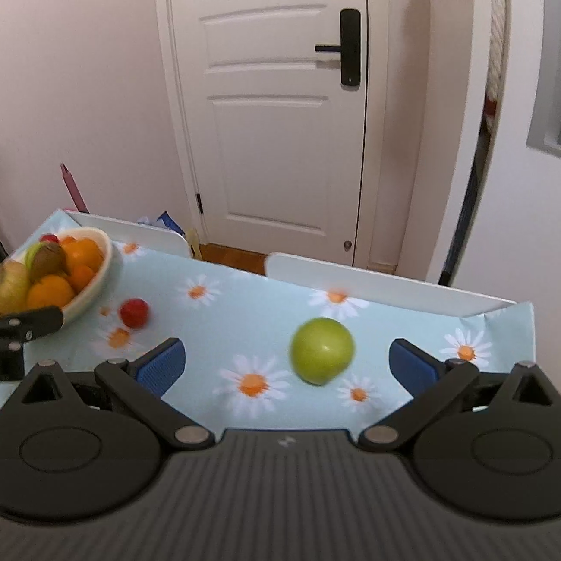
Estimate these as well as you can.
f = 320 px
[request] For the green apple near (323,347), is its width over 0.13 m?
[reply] Nope.
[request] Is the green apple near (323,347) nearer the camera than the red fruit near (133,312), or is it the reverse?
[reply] The green apple.
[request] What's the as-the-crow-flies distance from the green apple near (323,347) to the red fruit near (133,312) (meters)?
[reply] 0.198 m.
